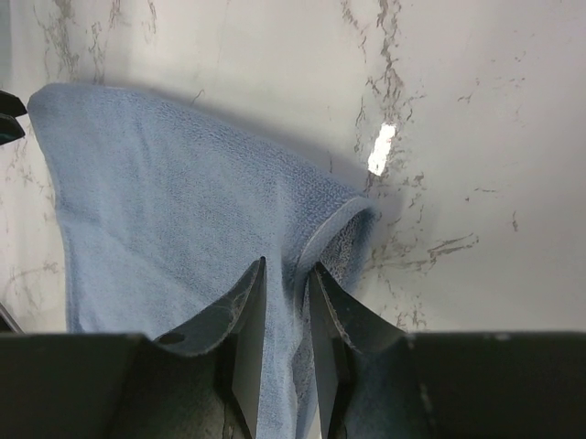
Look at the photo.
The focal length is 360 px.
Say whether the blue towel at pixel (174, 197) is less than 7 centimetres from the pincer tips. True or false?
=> False.
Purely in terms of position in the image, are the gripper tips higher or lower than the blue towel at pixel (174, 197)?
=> Lower.
